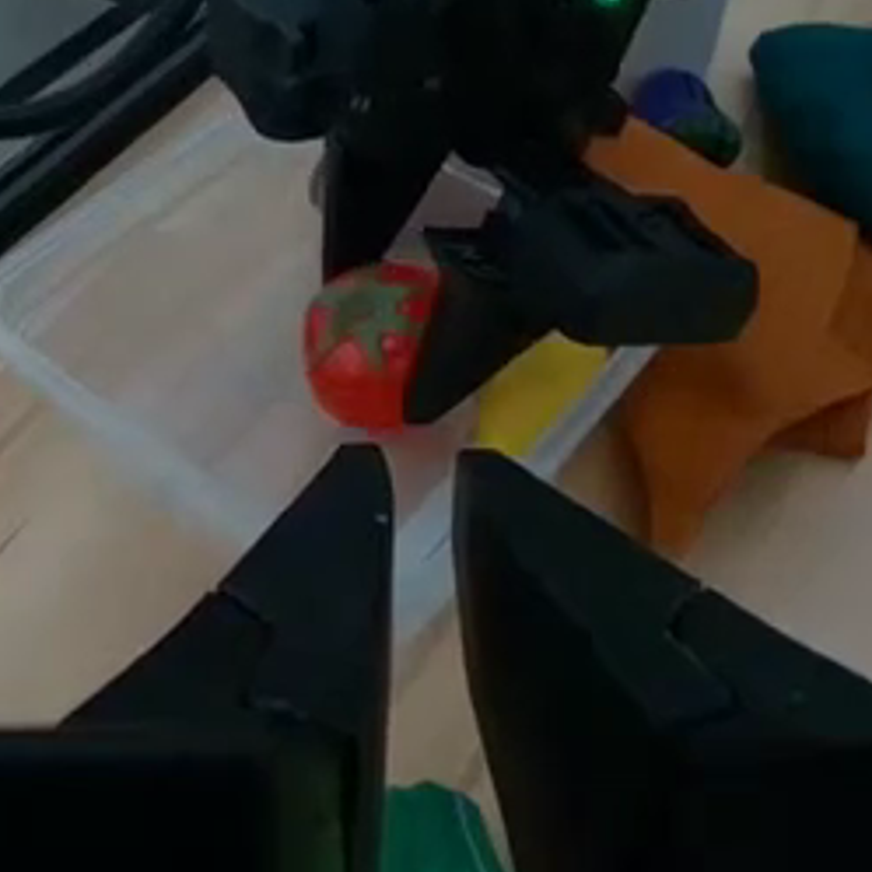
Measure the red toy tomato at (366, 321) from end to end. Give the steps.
Physical size ≈ 5.0 cm
Opposite edges: (342, 420), (381, 264)
Size in the image = √((381 − 342)² + (420 − 264)²) = 161 px
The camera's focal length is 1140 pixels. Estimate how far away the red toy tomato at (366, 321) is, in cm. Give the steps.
Depth = focal length × physical size ÷ size in the image = 1140 × 5.0 ÷ 161 = 35.4 cm
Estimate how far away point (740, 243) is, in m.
0.363
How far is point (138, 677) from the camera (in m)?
0.064
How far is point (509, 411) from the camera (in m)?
0.348
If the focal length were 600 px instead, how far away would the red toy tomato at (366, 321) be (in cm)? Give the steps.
Depth = focal length × physical size ÷ size in the image = 600 × 5.0 ÷ 161 = 18.6 cm
